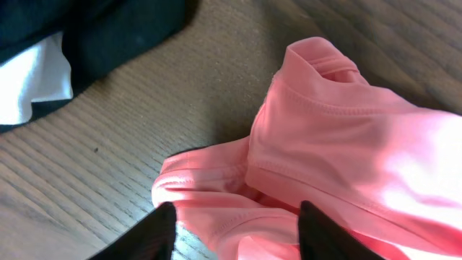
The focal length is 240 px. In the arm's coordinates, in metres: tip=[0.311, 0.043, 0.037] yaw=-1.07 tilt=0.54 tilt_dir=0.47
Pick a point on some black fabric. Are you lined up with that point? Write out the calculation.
Black fabric: at (112, 29)
Where the gripper would land: (230, 194)
Error right in the image ≈ -0.061 m
Error up in the image ≈ 0.088 m
Image right, in the arm's axes = (cos(yaw), sin(yaw)) = (cos(-1.07), sin(-1.07)) = (0.480, -0.877)
Image up, in the arm's axes = (-sin(yaw), cos(yaw)) = (0.877, 0.480)
Move = error right × image right + error up × image up = -0.061 × (0.480, -0.877) + 0.088 × (0.877, 0.480) = (0.048, 0.096) m
New position = tip + move = (0.311, 0.043) + (0.048, 0.096) = (0.359, 0.139) m
Length of the move = √(0.048² + 0.096²) = 0.107 m
Lined up (within 0.02 m)? 0.107 ≥ 0.02, so no
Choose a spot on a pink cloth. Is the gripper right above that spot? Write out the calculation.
Pink cloth: at (351, 151)
Where the gripper would land: (230, 194)
Error right in the image ≈ 0.070 m
Error up in the image ≈ 0.026 m
Image right, in the arm's axes = (cos(yaw), sin(yaw)) = (cos(-1.07), sin(-1.07)) = (0.480, -0.877)
Image up, in the arm's axes = (-sin(yaw), cos(yaw)) = (0.877, 0.480)
Move = error right × image right + error up × image up = 0.070 × (0.480, -0.877) + 0.026 × (0.877, 0.480) = (0.056, -0.049) m
New position = tip + move = (0.311, 0.043) + (0.056, -0.049) = (0.367, -0.006) m
Length of the move = √(0.056² + (-0.049)²) = 0.074 m
Lined up (within 0.02 m)? 0.074 ≥ 0.02, so no
